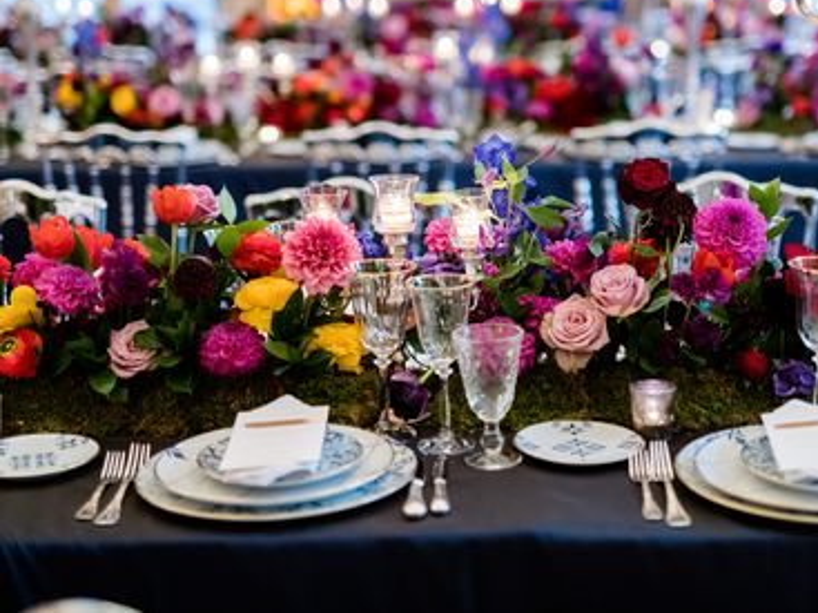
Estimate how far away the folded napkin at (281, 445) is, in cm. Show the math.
Endpoints: (226, 443), (324, 443)
Real span ≈ 11.3 cm
Span in pixels = 324 − 226 = 98 px
Focal length ≈ 1540 px
Depth = focal length × real span / span in pixels = 1540 × 11.3 / 98 = 177.6 cm
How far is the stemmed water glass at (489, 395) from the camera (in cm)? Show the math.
Endpoints: (491, 319), (491, 471)
Real span ≈ 17.6 cm
Span in pixels = 471 − 319 = 152 px
Depth = focal length × real span / span in pixels = 1540 × 17.6 / 152 = 178.3 cm
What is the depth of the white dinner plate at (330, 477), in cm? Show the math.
Endpoints: (153, 469), (394, 460)
Real span ≈ 27.5 cm
Span in pixels = √((394 − 153)² + (469 − 460)²) = 241 px
Depth = focal length × real span / span in pixels = 1540 × 27.5 / 241 = 175.7 cm
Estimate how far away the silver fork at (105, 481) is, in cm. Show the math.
Endpoints: (120, 450), (84, 520)
Real span ≈ 9.3 cm
Span in pixels = √((120 − 84)² + (520 − 450)²) = 79 px
Depth = focal length × real span / span in pixels = 1540 × 9.3 / 79 = 181.3 cm
